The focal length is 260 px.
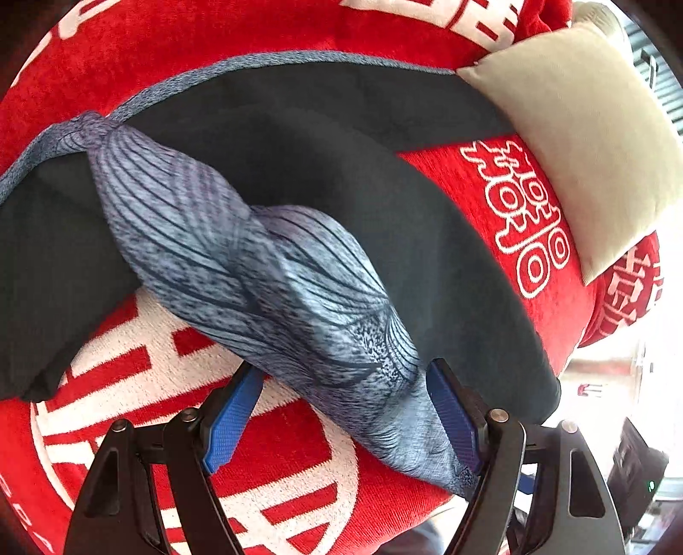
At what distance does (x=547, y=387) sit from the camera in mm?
139

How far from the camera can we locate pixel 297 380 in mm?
99

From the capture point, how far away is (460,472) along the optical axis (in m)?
0.119

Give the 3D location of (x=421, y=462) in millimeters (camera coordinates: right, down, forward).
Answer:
(43, 93, 115)

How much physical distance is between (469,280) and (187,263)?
14.5 centimetres

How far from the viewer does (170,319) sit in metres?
0.122

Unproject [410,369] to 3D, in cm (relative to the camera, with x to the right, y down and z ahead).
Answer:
(3.0, 3.4, 10.8)

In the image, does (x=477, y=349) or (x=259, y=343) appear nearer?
(x=259, y=343)

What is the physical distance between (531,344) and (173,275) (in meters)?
0.200

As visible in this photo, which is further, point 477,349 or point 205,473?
point 477,349

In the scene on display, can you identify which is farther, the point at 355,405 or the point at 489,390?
the point at 489,390

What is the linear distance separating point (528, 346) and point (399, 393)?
0.106 m

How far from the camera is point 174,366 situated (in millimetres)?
118

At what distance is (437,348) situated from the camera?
0.450 ft

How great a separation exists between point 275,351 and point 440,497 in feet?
0.499

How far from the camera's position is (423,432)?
115 millimetres

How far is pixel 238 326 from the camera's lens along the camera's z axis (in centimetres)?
8.7

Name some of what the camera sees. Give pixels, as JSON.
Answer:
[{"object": "red blanket", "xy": [214, 43]}, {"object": "beige pillow", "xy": [589, 141]}]
